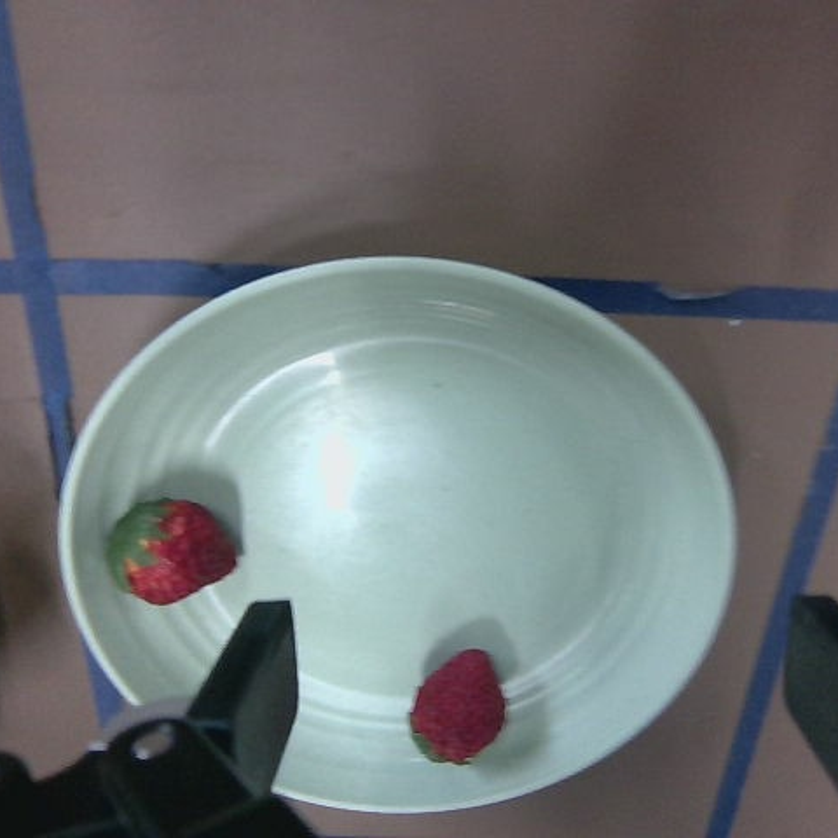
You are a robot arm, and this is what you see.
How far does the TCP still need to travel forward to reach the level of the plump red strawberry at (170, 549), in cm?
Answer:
7.1 cm.
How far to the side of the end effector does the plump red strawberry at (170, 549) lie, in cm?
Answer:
Left by 10.2 cm.
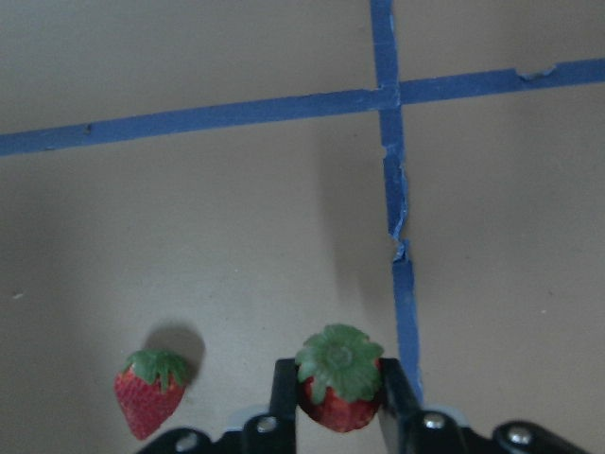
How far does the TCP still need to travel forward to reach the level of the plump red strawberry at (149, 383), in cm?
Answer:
2.5 cm.
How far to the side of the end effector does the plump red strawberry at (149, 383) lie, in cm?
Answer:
Left by 7.8 cm.
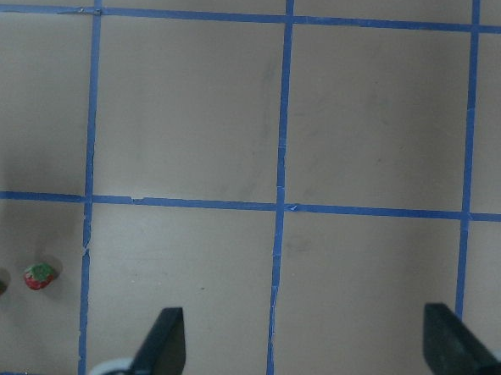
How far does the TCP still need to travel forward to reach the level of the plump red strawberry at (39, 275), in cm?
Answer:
30.6 cm.
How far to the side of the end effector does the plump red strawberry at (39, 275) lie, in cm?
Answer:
Left by 29.9 cm.
